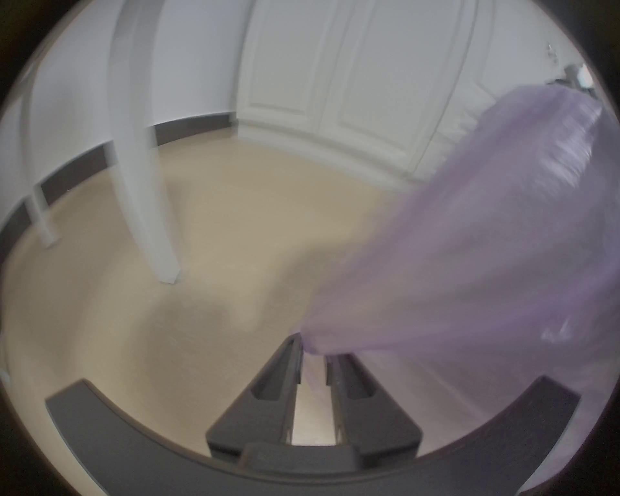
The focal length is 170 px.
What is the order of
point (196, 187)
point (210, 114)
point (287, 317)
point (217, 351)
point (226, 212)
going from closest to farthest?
point (217, 351) < point (287, 317) < point (226, 212) < point (196, 187) < point (210, 114)

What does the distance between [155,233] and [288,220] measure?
221 millimetres

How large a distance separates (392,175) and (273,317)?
2.126ft

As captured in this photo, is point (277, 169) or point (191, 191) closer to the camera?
point (191, 191)

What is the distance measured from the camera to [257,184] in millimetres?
379

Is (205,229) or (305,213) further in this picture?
(305,213)

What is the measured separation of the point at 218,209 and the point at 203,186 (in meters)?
0.104

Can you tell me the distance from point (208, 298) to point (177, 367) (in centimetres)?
8.2

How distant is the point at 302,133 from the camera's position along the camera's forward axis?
577mm

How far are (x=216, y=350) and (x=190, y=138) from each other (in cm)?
87.0

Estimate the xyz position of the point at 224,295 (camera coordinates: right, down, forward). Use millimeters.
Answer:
(-98, 55, 180)

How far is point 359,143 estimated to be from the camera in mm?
533

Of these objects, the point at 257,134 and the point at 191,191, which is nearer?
the point at 191,191

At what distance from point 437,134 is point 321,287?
64.1cm

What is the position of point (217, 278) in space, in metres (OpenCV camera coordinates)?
(-0.114, 0.036, 0.193)

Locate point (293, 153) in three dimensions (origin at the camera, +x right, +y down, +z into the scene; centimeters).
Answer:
(-6.4, -40.2, 64.2)

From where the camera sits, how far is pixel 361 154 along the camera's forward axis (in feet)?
1.842

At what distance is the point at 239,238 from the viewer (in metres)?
0.248

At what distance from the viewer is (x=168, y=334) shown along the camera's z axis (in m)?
0.130

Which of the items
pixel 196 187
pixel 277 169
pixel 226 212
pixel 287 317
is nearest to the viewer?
pixel 287 317

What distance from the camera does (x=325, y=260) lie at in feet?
0.860

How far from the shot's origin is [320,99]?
0.473 m

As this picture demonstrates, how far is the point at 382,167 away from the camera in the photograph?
0.568 m
